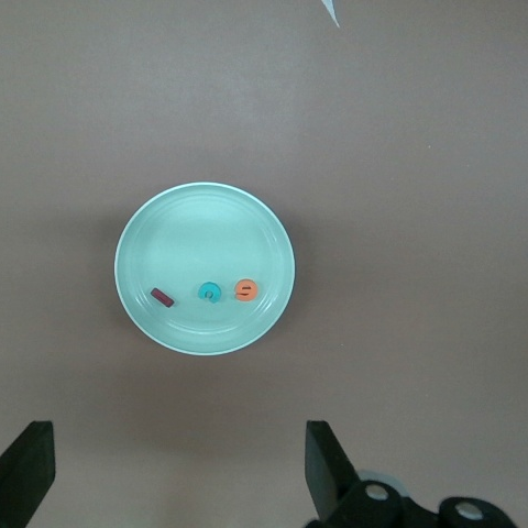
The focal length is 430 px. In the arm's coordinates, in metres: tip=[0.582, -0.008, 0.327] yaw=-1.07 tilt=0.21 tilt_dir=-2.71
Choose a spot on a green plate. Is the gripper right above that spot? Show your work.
Green plate: at (198, 233)
Spot straight below the gripper: (202, 237)
Offset right in the image ≈ -0.004 m
Offset up in the image ≈ 0.005 m
Image right, in the arm's axes = (cos(yaw), sin(yaw)) = (cos(-1.07), sin(-1.07)) = (0.480, -0.877)
Image up, in the arm's axes = (-sin(yaw), cos(yaw)) = (0.877, 0.480)
Move = offset right · image right + offset up · image up = -0.004 · (0.480, -0.877) + 0.005 · (0.877, 0.480) = (0.002, 0.006) m
New position = tip + move = (0.582, -0.008) + (0.002, 0.006) = (0.584, -0.002) m
Distance to move = √(0.002² + 0.006²) = 0.006 m
Lined up (within 0.02 m)? 0.006 < 0.02, so yes
